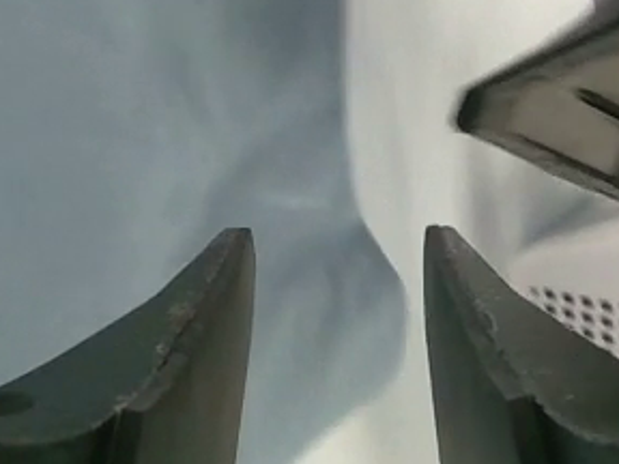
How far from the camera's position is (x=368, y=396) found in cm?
43.8

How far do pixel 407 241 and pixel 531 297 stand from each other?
15.0 centimetres

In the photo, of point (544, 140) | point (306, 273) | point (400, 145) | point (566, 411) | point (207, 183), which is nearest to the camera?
point (566, 411)

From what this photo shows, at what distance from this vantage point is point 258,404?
0.346m

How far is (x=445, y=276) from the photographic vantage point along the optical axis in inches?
4.79

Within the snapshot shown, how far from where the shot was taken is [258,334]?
0.339 m

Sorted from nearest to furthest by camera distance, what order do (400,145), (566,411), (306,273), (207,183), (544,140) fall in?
(566,411)
(544,140)
(207,183)
(306,273)
(400,145)

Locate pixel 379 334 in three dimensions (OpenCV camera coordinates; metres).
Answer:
(0.036, 0.051, 0.443)

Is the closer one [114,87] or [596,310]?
[114,87]

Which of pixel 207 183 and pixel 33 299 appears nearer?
pixel 33 299

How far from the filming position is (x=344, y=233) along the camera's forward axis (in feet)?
1.317

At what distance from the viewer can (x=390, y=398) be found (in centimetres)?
45.6

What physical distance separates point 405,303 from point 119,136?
0.766 feet

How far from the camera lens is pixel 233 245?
5.38 inches

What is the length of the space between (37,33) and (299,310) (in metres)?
0.168

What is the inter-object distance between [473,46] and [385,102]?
4.64 inches

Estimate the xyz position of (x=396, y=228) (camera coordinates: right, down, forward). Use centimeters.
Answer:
(4.7, -0.3, 45.3)

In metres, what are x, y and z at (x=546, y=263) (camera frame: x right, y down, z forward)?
(0.158, 0.019, 0.559)

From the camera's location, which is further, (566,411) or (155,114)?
(155,114)

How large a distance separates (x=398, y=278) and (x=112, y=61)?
0.768 feet

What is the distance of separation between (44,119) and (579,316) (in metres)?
0.398

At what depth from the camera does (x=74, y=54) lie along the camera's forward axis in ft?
0.840

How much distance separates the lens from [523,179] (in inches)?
23.49
